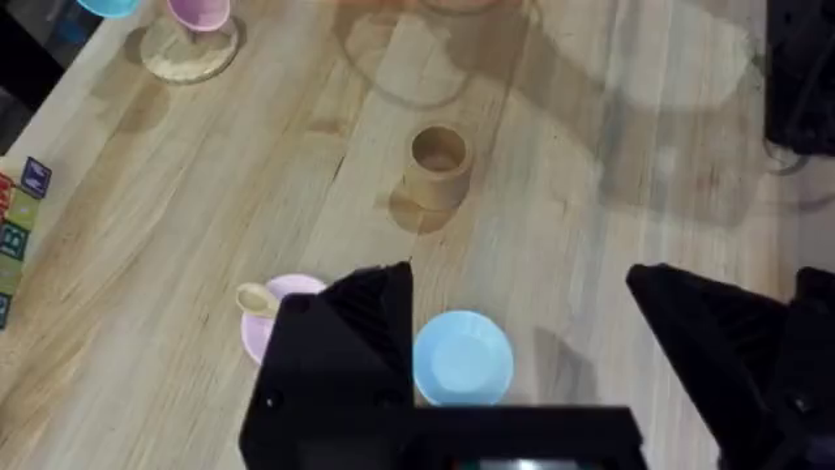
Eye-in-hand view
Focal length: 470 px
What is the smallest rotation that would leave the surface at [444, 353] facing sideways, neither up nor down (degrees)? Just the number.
86
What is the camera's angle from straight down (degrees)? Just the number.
23
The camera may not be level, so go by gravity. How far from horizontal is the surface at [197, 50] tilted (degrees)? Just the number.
3
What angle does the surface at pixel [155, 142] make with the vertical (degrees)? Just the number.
90
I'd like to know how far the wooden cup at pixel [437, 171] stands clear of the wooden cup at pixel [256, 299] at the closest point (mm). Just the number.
138
